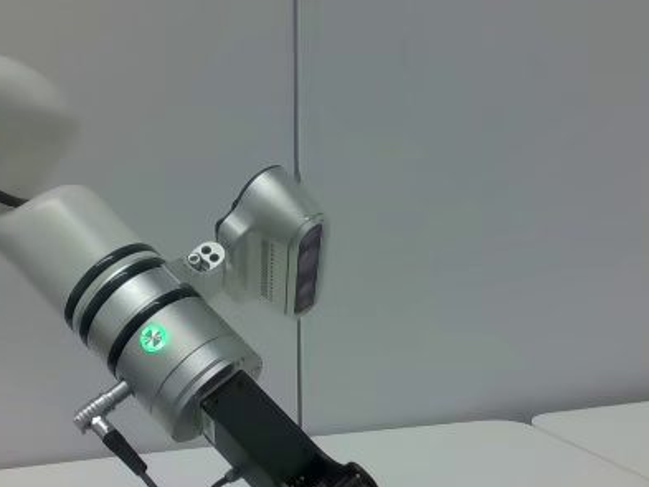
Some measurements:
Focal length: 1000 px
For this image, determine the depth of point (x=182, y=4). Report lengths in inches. 30.8 in
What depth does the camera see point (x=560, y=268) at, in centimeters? 92.8 cm
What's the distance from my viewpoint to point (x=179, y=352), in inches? 18.7 in
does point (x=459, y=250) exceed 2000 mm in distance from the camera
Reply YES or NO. NO
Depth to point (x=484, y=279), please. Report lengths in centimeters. 90.3 cm
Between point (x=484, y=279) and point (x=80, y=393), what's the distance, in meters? 0.368 m
